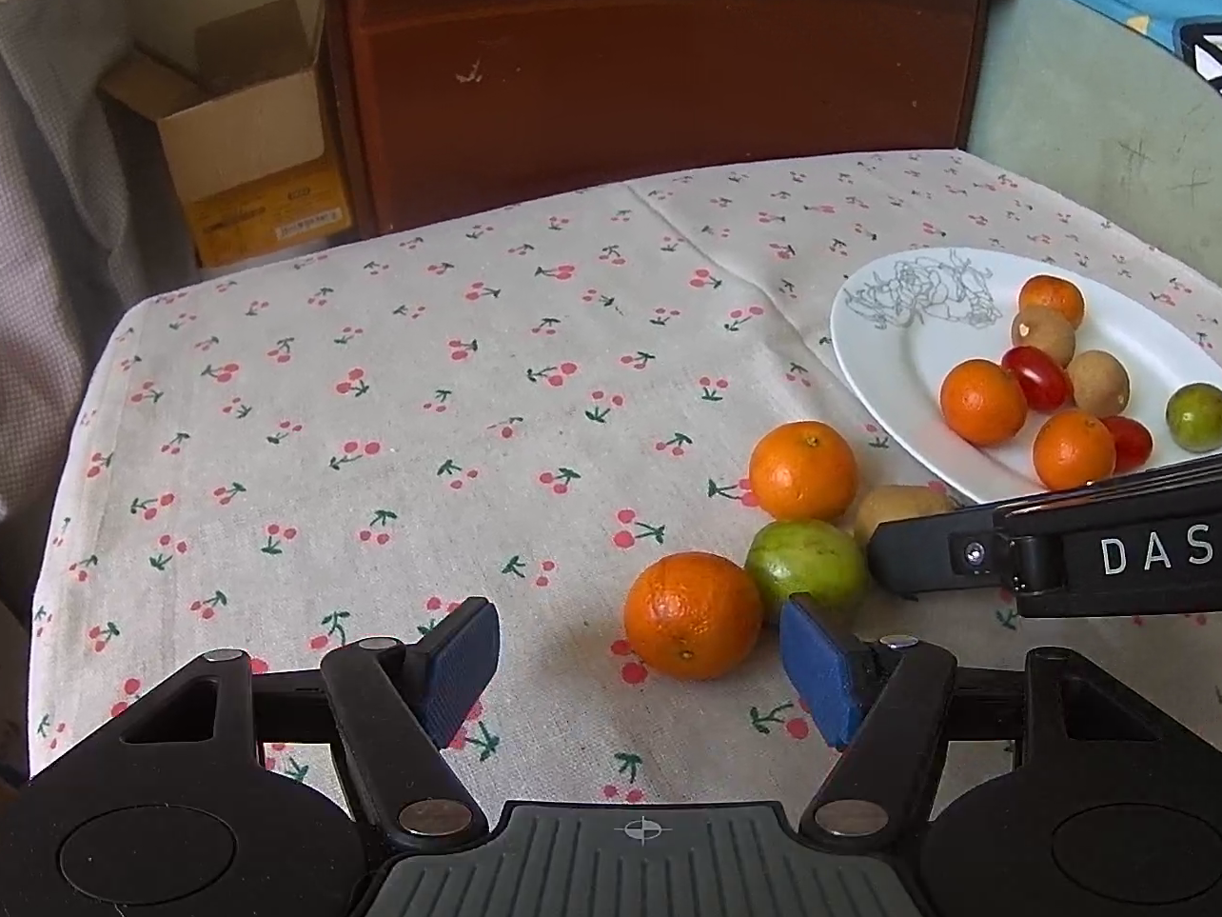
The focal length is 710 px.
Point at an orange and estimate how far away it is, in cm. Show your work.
Location: (694, 611)
Endpoints: (628, 593), (757, 636)
Span in pixels = √((757 - 628)² + (636 - 593)²) = 136 px
Actual span ≈ 3.2 cm
Distance = focal length × actual span / span in pixels = 710 × 3.2 / 136 = 16.7 cm
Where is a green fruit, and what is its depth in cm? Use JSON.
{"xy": [1202, 413], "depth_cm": 21.3}
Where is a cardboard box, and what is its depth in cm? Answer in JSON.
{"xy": [250, 143], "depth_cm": 41.5}
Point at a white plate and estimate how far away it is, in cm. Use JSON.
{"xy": [911, 314], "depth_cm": 28.2}
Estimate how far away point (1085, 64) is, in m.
0.371
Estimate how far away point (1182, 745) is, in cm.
6.0
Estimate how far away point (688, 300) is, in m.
0.299
